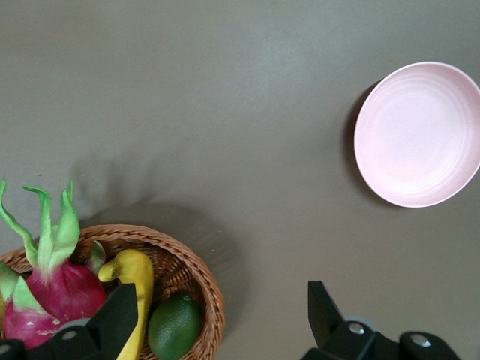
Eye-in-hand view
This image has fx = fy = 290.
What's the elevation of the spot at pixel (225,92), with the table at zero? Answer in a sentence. Measured up from the table, the spot at pixel (225,92) is at 0.0 cm.
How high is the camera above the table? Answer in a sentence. The camera is 39.4 cm above the table.
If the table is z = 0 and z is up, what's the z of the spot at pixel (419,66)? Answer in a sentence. The spot at pixel (419,66) is 1.8 cm above the table.
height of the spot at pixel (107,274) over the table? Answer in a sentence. Measured up from the table, the spot at pixel (107,274) is at 11.4 cm.
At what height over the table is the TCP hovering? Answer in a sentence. The fingertips are 24.1 cm off the table.
